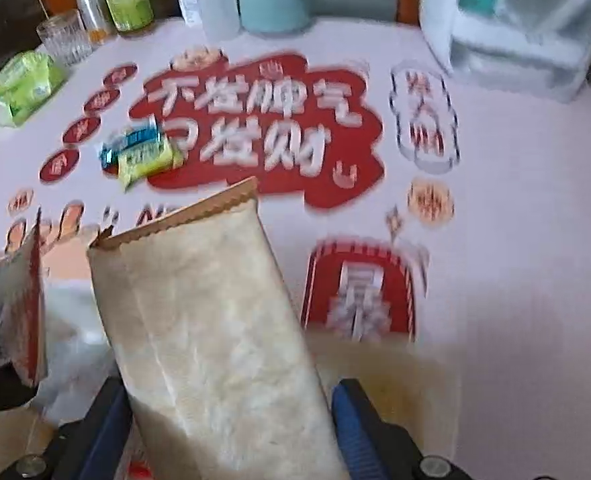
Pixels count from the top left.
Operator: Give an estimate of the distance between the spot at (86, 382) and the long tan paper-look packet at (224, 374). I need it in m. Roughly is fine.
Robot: They're about 0.16 meters apart.
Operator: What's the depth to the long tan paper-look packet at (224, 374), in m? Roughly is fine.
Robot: Roughly 0.10 meters from the viewpoint.
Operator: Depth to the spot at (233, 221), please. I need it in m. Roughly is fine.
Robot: About 0.12 meters from the camera.
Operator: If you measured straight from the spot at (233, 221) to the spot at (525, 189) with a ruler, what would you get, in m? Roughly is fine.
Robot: It comes to 0.41 meters.
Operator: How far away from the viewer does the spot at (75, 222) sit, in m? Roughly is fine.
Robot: Approximately 0.39 meters.
